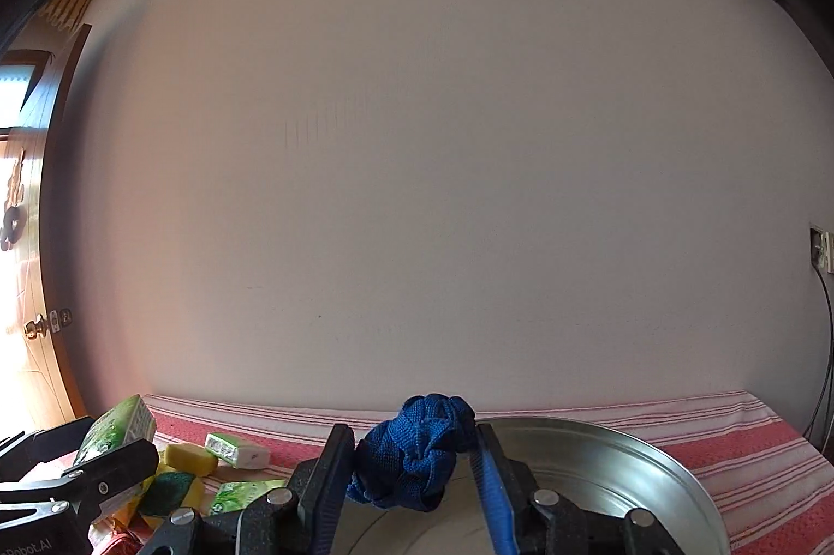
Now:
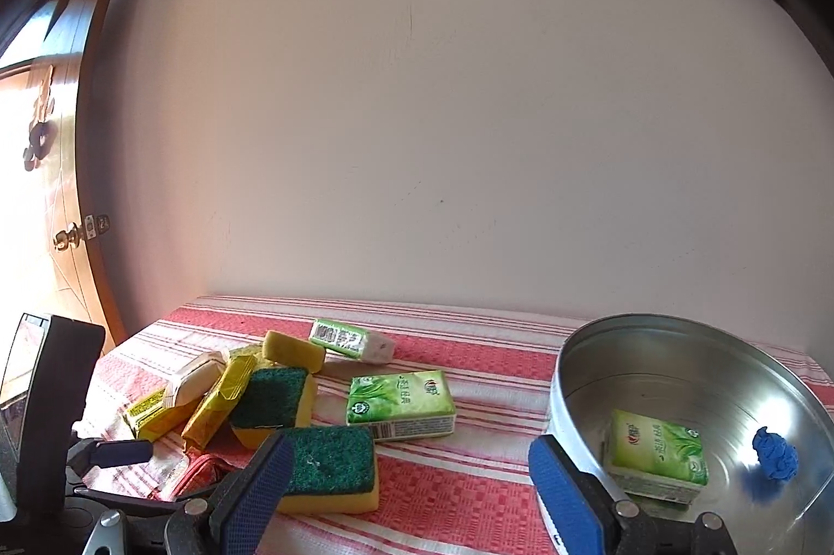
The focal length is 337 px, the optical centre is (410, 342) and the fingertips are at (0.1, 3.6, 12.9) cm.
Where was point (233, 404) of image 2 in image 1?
[140, 498]
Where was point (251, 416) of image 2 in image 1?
[151, 508]
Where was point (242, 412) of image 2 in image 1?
[146, 505]
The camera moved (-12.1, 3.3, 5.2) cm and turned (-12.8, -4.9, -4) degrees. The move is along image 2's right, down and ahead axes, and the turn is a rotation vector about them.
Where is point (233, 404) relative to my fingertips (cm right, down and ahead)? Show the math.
Same point in image 1: (140, 498)
Lens distortion: too large to triangulate
Estimated depth ≈ 20.8 cm
Right of the camera ≈ -12.2 cm
Down from the camera ≈ 4.4 cm
From the fingertips = (right, down, depth) − fingertips = (-12.2, 4.4, 20.8) − (0.1, 3.6, 12.9) = (-12.3, 0.8, 7.9) cm
Between the fingers? no
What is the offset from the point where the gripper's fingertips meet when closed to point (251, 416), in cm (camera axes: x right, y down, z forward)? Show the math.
Same point in image 1: (151, 508)
Lens distortion: too large to triangulate
Estimated depth ≈ 21.3 cm
Right of the camera ≈ -11.1 cm
Down from the camera ≈ 5.2 cm
From the fingertips = (right, down, depth) − fingertips = (-11.1, 5.2, 21.3) − (0.1, 3.6, 12.9) = (-11.2, 1.6, 8.4) cm
Between the fingers? no
